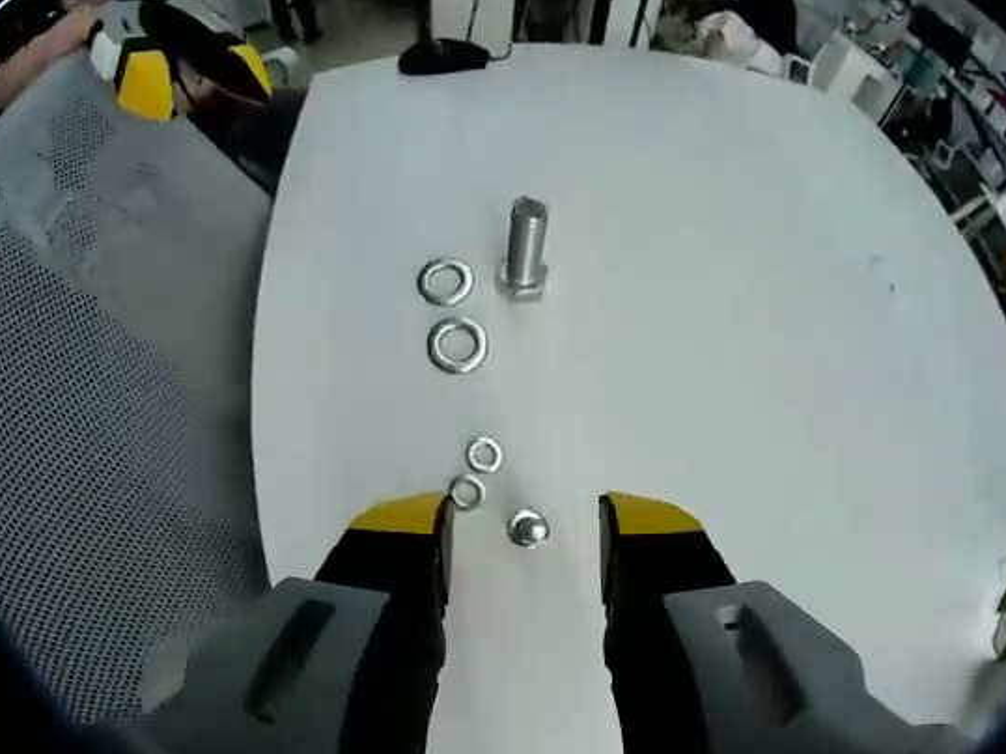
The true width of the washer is 0.035 metres.
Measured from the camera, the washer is 0.232 metres away.
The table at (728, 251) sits 0.284 metres from the camera.
